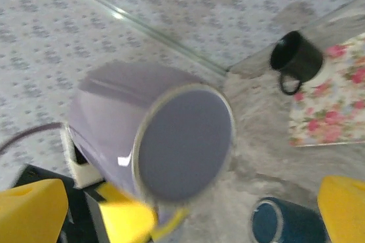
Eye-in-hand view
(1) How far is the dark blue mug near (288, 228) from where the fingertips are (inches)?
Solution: ~13.4 inches.
